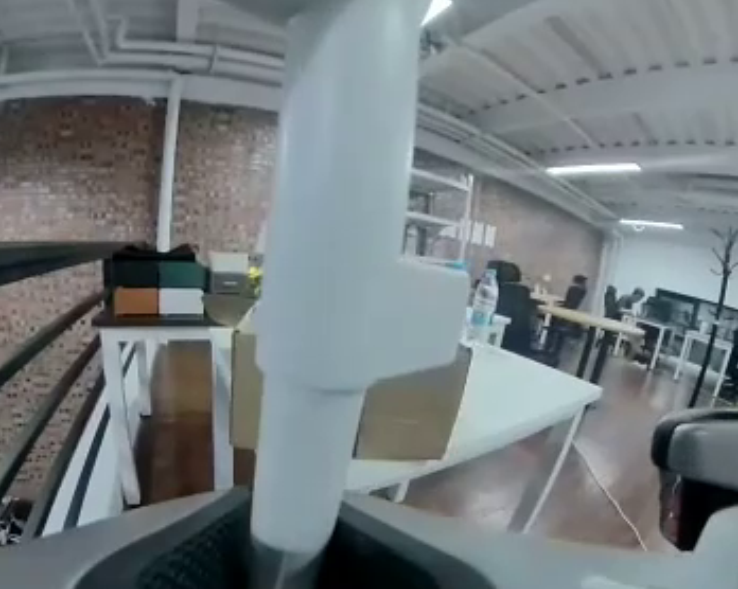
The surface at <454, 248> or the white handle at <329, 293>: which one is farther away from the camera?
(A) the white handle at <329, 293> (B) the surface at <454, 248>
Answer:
(B) the surface at <454, 248>
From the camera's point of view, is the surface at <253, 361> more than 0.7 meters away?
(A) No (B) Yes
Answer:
(A) No
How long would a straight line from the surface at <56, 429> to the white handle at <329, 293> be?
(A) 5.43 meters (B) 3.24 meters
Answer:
(B) 3.24 meters
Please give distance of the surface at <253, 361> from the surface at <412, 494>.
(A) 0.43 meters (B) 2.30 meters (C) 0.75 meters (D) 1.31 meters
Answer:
(D) 1.31 meters
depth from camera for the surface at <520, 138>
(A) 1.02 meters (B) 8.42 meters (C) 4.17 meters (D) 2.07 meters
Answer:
(C) 4.17 meters
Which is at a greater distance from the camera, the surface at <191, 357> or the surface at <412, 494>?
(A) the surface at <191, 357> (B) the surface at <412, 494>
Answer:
(A) the surface at <191, 357>
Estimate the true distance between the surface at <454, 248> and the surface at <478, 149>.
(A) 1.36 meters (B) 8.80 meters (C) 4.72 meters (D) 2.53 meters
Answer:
(A) 1.36 meters
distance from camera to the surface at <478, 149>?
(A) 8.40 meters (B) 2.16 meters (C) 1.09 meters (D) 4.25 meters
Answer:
(D) 4.25 meters
